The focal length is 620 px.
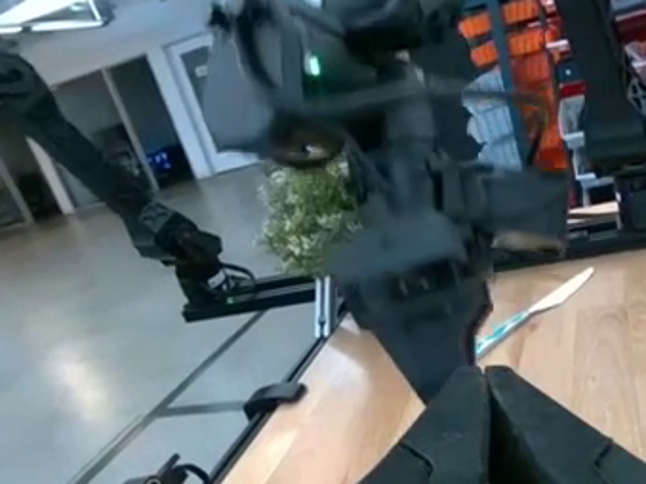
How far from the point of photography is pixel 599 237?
0.667 metres

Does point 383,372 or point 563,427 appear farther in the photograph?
point 383,372

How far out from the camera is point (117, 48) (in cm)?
514.1

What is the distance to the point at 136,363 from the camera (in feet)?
11.079

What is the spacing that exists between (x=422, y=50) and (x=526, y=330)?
1.061ft

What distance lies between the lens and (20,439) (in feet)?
9.605

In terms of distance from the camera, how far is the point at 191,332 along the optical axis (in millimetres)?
3557

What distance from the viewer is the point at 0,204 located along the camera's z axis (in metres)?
5.732

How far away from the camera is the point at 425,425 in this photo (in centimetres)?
7.7

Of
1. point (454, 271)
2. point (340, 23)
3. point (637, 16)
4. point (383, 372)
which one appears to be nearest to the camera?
point (454, 271)

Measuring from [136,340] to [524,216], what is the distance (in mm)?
3692

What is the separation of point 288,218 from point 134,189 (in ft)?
1.073

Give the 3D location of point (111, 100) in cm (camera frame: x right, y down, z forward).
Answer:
(-162.3, -110.2, 521.7)

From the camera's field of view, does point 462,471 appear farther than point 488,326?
No

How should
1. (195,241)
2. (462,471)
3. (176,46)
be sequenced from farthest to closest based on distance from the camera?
(176,46) → (195,241) → (462,471)

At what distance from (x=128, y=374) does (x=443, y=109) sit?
10.460 feet

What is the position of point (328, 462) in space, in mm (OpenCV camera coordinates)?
(5, 173, 476)

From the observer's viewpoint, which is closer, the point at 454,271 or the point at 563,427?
the point at 563,427

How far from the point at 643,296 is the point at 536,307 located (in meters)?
0.104

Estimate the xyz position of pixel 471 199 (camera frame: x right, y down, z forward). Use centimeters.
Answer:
(7.8, -2.2, 31.4)

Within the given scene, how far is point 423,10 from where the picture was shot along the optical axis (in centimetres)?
31.9

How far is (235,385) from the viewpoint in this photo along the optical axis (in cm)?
270.9

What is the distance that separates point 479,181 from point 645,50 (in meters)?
2.133
